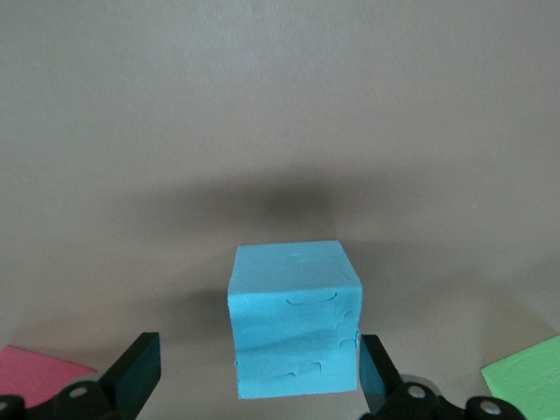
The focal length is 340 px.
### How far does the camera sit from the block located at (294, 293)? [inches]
5.8 inches

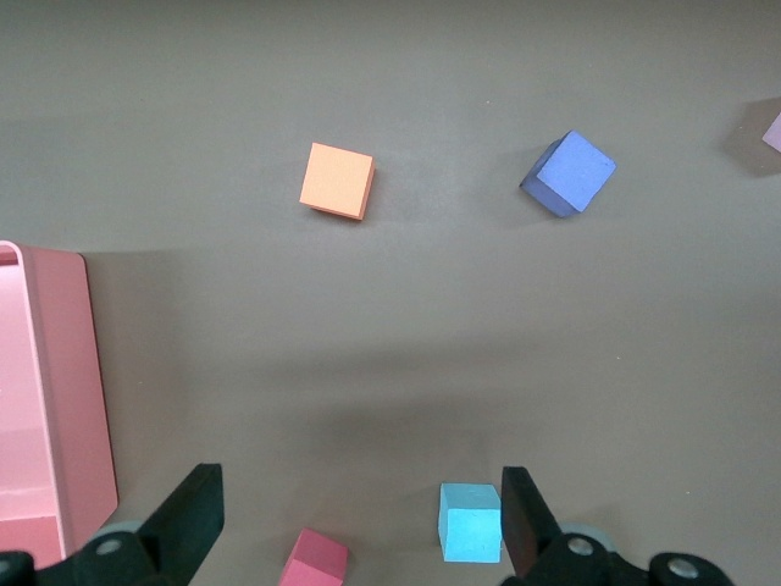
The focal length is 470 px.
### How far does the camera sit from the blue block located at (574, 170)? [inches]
17.9 inches

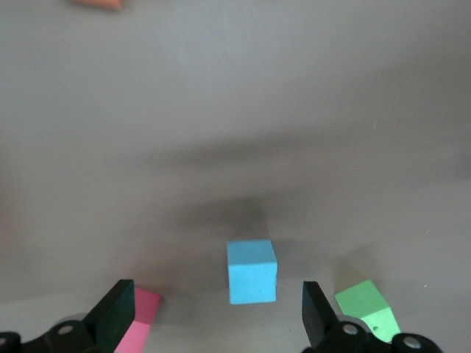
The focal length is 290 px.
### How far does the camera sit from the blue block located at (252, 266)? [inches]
13.8 inches

